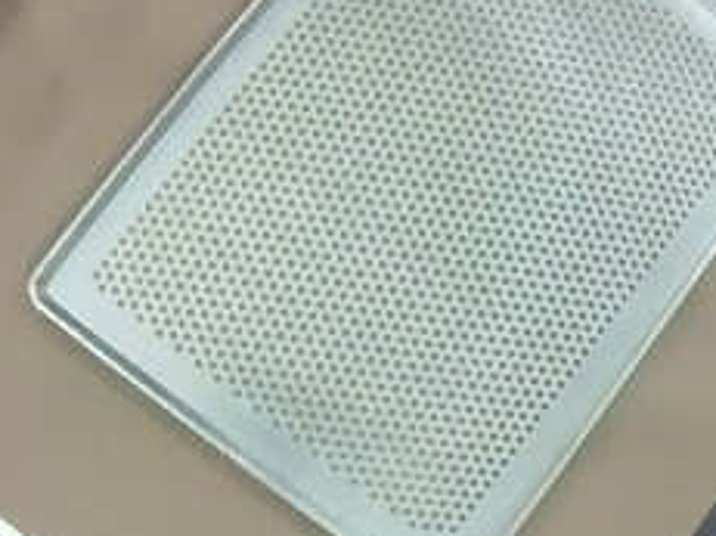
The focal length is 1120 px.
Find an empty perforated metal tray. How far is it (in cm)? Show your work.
Pixel: (432, 187)
Opposite edges: (230, 30), (641, 354)
Apparent size = sqrt((641 - 230)^2 + (354 - 30)^2) = 523 px
True size: about 30.8 cm
Distance = focal length * true size / apparent size = 1120 * 30.8 / 523 = 66.0 cm
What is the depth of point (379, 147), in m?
0.643
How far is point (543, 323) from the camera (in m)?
0.655
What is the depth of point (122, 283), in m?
0.618
